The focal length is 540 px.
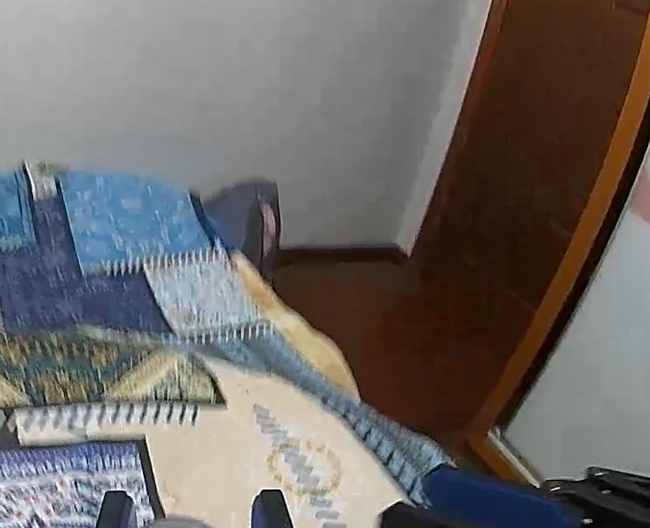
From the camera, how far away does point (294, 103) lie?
1.731m

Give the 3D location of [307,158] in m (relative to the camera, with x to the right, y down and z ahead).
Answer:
(-0.052, -0.369, 1.877)

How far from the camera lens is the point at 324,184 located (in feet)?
6.529

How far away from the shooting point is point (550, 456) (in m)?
1.190

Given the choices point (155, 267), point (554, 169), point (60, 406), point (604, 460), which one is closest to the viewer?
point (60, 406)

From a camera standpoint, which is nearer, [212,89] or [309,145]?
[212,89]

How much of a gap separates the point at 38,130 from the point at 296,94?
81.9 cm

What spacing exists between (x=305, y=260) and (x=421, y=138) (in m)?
0.710

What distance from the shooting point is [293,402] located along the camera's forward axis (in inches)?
16.94

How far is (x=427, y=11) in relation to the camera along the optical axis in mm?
1873

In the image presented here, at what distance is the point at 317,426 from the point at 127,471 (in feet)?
0.508

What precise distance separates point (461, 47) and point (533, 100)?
1.274 feet

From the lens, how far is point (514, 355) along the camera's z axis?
4.127 ft

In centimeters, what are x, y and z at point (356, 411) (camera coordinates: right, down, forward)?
(3.1, 13.0, 47.1)

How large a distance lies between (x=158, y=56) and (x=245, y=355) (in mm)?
1105

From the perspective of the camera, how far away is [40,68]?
1182mm

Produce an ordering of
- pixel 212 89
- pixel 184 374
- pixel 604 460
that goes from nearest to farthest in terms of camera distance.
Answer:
pixel 184 374 < pixel 604 460 < pixel 212 89

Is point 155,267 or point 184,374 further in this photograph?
point 155,267

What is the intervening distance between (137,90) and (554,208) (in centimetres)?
139.4

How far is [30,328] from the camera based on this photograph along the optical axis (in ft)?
1.672

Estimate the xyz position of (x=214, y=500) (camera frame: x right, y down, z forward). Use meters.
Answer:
(-0.067, 0.148, 0.310)

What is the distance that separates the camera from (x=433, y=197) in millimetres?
2249

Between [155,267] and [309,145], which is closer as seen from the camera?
[155,267]
